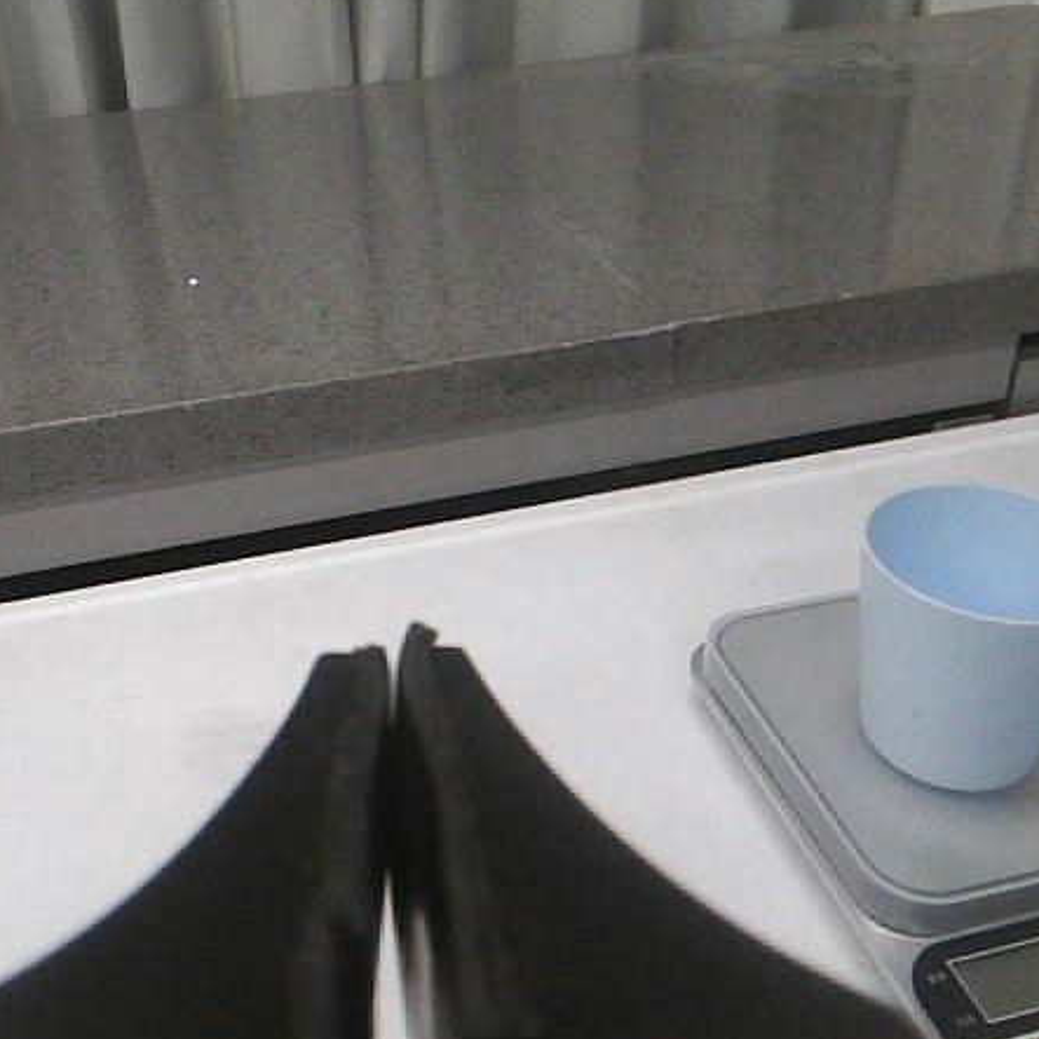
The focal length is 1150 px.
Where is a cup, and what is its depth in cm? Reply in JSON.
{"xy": [988, 582], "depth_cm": 39.7}
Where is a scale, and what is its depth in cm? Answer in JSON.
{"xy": [988, 899], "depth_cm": 35.6}
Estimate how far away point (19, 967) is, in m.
0.37
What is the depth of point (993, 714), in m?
0.36
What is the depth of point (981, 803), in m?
0.38
